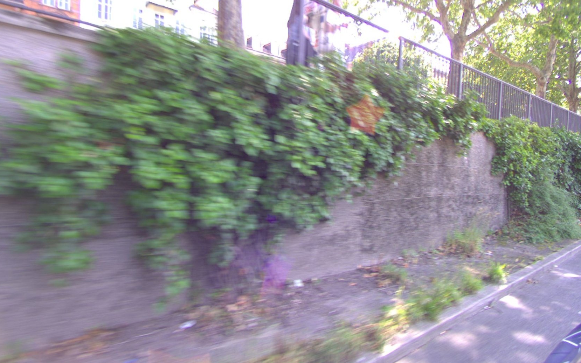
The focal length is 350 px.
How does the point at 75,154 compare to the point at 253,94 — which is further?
the point at 253,94

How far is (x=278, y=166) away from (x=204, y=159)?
71cm

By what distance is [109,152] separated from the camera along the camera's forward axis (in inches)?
89.1

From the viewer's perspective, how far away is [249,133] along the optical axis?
2.72 metres

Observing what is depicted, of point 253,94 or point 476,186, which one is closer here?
point 253,94

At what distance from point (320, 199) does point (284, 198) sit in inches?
30.6

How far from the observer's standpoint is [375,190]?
4662 mm

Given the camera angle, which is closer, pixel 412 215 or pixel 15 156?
pixel 15 156

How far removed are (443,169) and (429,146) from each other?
1.97 ft

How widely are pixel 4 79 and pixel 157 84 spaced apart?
0.90m

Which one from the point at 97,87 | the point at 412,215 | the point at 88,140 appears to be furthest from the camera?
the point at 412,215

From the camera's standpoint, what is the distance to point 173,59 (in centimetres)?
254

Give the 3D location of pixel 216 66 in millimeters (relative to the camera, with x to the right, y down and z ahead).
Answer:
(-568, -847, 2638)

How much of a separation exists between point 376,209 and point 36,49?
392 cm

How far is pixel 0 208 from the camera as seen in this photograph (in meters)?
2.22

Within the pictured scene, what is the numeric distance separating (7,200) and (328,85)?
2743 millimetres

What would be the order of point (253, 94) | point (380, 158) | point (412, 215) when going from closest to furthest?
point (253, 94), point (380, 158), point (412, 215)

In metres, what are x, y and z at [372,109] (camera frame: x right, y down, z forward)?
(0.93, -0.78, 3.89)

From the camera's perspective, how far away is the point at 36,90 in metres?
2.28

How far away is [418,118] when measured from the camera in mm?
4402

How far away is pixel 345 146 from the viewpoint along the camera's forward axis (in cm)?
334

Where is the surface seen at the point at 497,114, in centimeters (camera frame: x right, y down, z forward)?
(459, -143, 761)

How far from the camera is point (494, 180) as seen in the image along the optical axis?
720 centimetres
